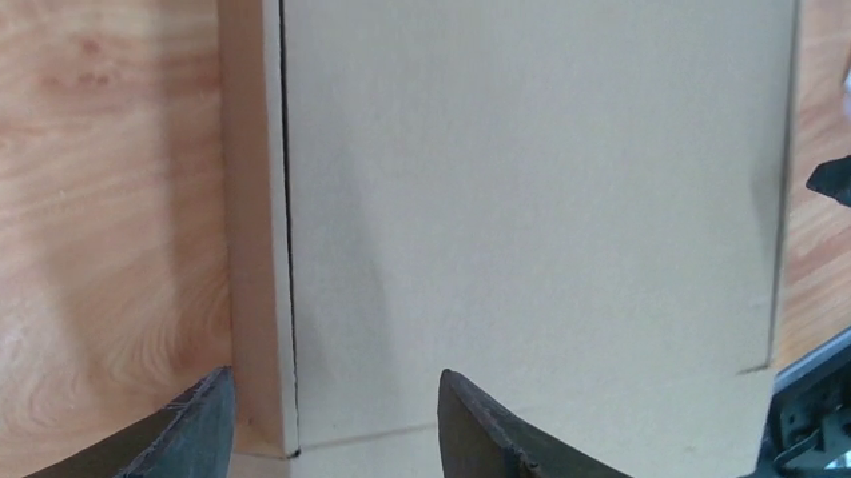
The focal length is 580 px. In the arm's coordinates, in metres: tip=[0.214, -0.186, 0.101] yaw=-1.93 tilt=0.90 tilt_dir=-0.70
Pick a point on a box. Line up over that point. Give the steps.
Box: at (505, 146)
Spot straight below the gripper: (292, 361)
Error right in the picture ≈ 0.078 m
Error up in the picture ≈ 0.074 m
Picture right, in the arm's axes = (cos(yaw), sin(yaw)) = (cos(-1.93), sin(-1.93)) = (-0.352, -0.936)
Picture up, in the arm's axes = (-sin(yaw), cos(yaw)) = (0.936, -0.352)
Move = error right · picture right + error up · picture up = 0.078 · (-0.352, -0.936) + 0.074 · (0.936, -0.352) = (0.042, -0.099) m
Target = tip + move = (0.214, -0.186) + (0.042, -0.099) = (0.256, -0.285) m
Distance to move = √(0.042² + (-0.099)²) = 0.108 m
Lined up already (within 0.02 m)? 0.108 ≥ 0.02, so no
